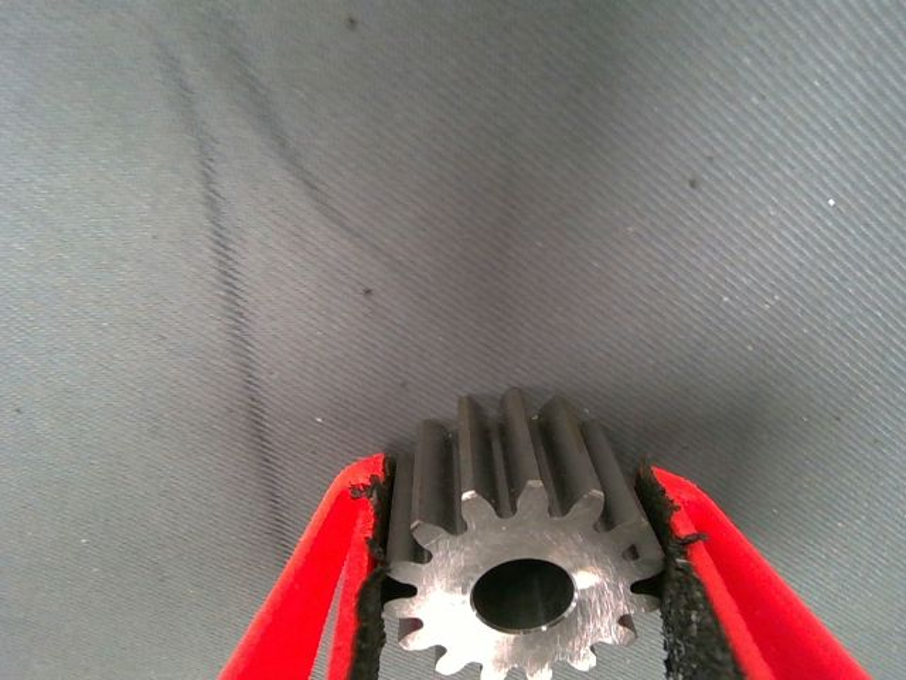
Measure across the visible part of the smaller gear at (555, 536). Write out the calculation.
True size ≈ 3.7 cm
Edges: (390, 530), (656, 541)
Apparent size = √((656 − 390)² + (541 − 530)²) = 266 px
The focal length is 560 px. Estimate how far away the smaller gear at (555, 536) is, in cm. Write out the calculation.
Depth = focal length × true size / apparent size = 560 × 3.7 / 266 = 7.8 cm
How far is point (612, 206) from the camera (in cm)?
8.2
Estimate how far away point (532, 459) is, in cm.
7.6
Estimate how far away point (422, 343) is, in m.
0.09
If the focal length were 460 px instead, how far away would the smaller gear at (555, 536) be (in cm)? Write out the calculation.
Depth = focal length × true size / apparent size = 460 × 3.7 / 266 = 6.4 cm
